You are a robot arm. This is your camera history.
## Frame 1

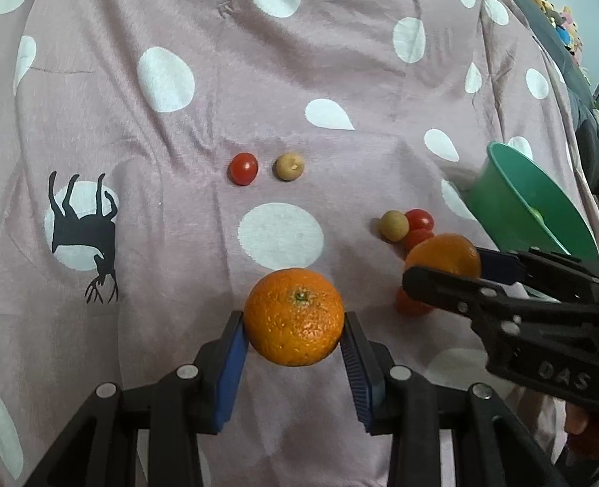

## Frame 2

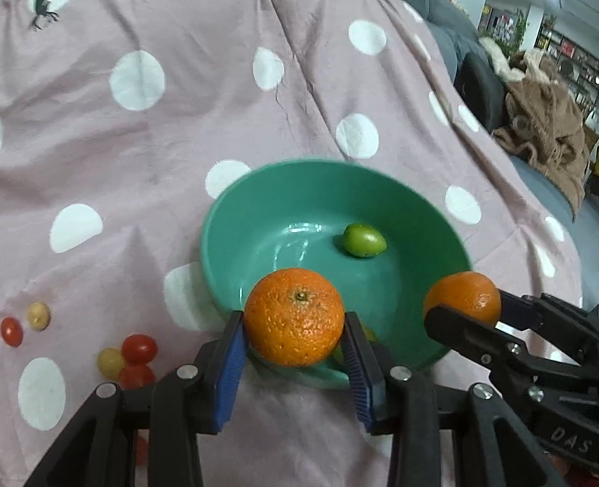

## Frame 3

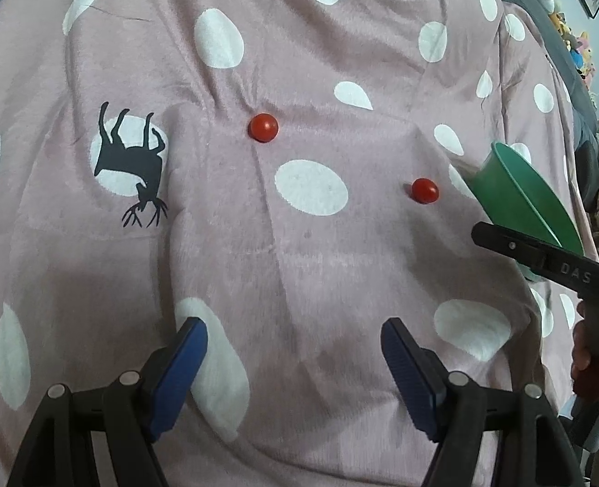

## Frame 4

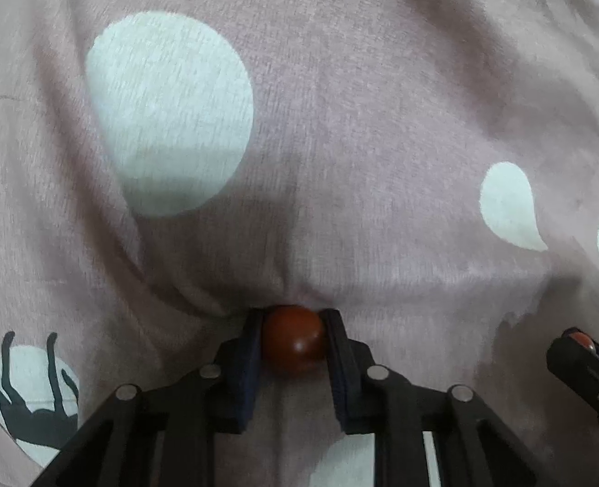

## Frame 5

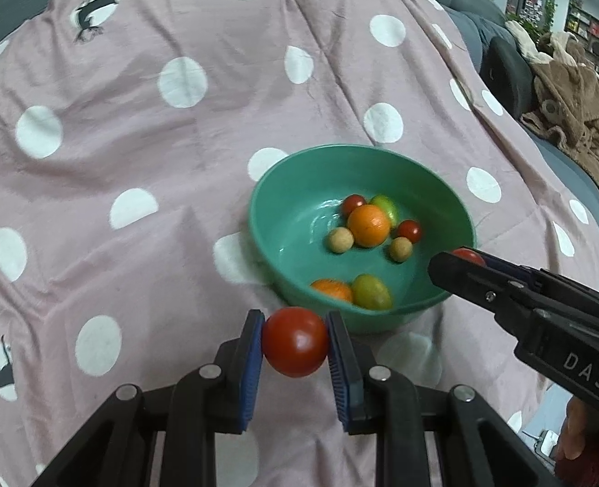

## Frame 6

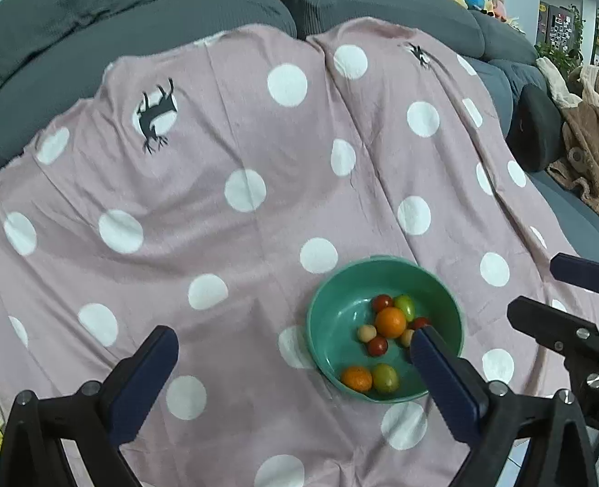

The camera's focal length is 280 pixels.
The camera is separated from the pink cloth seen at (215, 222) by 16.5 inches.
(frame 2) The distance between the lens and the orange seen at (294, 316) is 3.8 inches.
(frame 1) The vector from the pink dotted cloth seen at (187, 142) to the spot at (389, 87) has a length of 11.1 inches.
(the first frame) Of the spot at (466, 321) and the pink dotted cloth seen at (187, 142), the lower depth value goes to the spot at (466, 321).
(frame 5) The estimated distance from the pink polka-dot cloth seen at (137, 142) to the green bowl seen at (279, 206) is 8.2 inches.
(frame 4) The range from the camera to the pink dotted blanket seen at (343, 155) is 4.1 inches.
